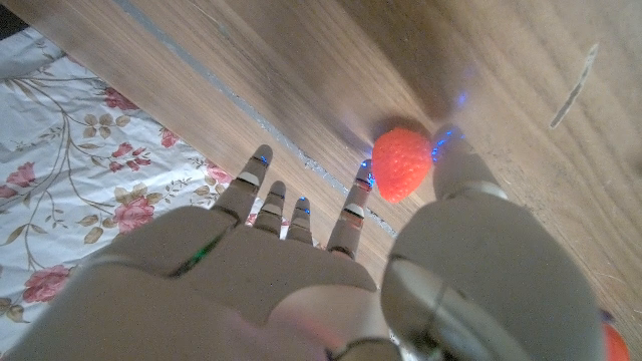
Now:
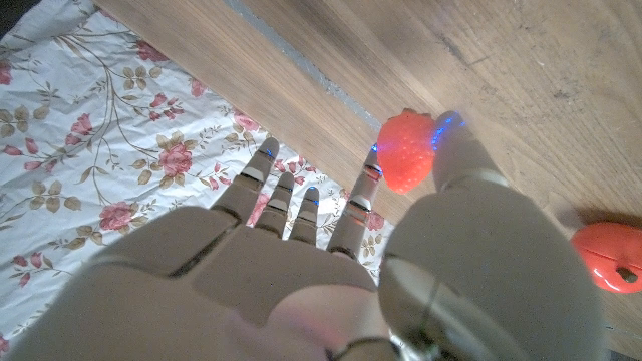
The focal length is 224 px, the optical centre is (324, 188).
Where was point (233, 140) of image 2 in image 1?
[203, 193]
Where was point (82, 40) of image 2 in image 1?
[41, 84]
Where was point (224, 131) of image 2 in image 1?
[194, 184]
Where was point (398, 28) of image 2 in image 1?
[377, 131]
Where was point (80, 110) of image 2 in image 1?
[23, 158]
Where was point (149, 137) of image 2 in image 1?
[106, 190]
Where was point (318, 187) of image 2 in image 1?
hidden
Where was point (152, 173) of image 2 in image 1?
[104, 231]
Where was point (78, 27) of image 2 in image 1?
[38, 71]
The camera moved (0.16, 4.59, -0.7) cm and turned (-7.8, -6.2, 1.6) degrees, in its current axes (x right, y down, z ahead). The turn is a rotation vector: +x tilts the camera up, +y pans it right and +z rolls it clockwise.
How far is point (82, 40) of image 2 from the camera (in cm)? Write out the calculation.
Match in image 1: (41, 84)
Lens distortion: small, but non-square pixels can throw off triangulation
Depth by eye ≈ 39.4 cm
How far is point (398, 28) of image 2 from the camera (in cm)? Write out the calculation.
Match in image 1: (377, 131)
Lens distortion: small, but non-square pixels can throw off triangulation
Depth by eye ≈ 16.7 cm
